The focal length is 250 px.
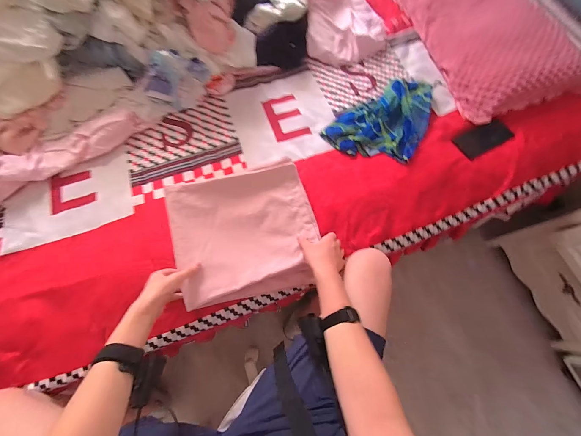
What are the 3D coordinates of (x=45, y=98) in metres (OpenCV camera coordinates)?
(-0.638, -0.310, 0.654)

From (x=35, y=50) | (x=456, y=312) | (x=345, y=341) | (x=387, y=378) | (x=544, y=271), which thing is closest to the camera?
(x=387, y=378)

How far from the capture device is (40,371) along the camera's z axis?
1.758 ft

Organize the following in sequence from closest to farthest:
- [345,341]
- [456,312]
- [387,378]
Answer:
[387,378]
[345,341]
[456,312]

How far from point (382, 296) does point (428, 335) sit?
2.194 feet

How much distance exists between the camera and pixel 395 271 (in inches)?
43.12

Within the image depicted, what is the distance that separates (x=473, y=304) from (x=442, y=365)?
27.2cm

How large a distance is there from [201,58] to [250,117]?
8.17 inches

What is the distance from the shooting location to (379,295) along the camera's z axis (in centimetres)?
51.6

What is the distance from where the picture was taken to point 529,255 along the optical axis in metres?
0.903

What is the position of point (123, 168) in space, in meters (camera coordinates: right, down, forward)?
(-0.441, -0.131, 0.663)

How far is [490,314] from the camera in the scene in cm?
100.5

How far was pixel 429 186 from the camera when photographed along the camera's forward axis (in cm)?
66.0

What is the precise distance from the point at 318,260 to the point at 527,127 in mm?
750

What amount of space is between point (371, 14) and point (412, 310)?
1097 mm

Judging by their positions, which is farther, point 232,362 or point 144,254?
point 232,362

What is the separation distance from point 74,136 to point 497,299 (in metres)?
1.524

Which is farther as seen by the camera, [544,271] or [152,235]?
[544,271]

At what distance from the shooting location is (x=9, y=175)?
24.10 inches

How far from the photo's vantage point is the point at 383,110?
722 millimetres

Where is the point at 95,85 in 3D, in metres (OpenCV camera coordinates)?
(-0.551, -0.373, 0.710)

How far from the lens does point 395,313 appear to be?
1083 mm

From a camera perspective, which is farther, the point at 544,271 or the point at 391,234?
the point at 544,271
